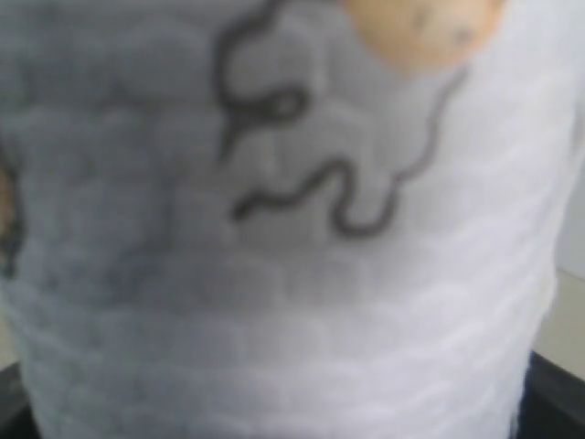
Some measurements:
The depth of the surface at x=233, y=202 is 0.050 m.
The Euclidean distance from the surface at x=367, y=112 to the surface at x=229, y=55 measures 0.015 m.
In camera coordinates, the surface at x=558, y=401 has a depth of 0.071 m.
